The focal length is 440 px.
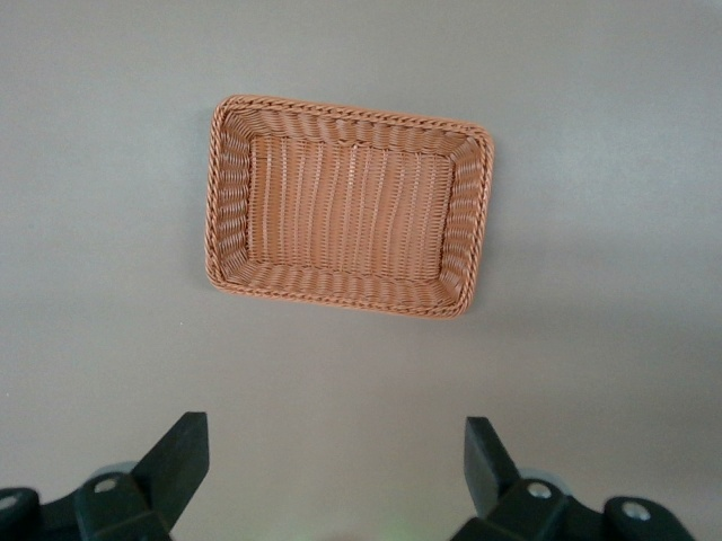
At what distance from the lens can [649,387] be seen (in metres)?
0.64

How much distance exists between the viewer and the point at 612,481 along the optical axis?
0.67 meters

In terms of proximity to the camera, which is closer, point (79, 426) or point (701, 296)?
point (701, 296)

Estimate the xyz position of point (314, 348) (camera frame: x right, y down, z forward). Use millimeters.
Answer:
(-73, 107, 638)

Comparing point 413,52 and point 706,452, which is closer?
point 413,52

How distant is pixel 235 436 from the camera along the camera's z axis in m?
0.66

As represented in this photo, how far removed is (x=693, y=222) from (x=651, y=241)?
0.201 feet

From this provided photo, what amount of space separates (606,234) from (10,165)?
829 millimetres

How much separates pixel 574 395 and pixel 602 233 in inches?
9.47

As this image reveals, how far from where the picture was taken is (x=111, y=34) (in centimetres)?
56.6

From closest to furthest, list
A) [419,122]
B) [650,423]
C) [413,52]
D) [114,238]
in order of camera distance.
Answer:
[419,122], [413,52], [114,238], [650,423]

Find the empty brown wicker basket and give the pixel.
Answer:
(340, 295)

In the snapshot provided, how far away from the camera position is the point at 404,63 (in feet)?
1.86

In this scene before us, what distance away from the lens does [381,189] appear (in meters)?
0.59

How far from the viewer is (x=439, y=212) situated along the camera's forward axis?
59.5 cm

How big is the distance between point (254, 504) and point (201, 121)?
22.79 inches

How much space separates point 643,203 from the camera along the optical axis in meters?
0.60

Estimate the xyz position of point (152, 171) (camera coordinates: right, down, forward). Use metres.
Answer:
(-0.290, -0.142, 0.596)
